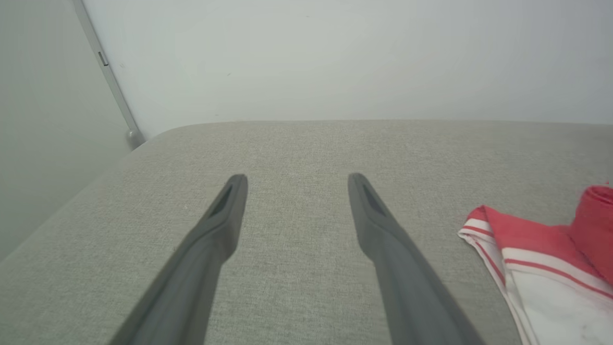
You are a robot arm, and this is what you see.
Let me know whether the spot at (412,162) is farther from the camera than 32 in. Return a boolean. false
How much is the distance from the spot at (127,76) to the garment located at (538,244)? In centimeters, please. approx 92.4 cm
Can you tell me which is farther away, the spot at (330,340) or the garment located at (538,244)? My answer is the garment located at (538,244).
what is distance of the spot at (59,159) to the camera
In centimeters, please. I'd estimate 58.6 cm.
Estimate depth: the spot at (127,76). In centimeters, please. 70.9 cm, roughly.
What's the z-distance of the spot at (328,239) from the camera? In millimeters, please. Roughly 238 mm from the viewpoint.
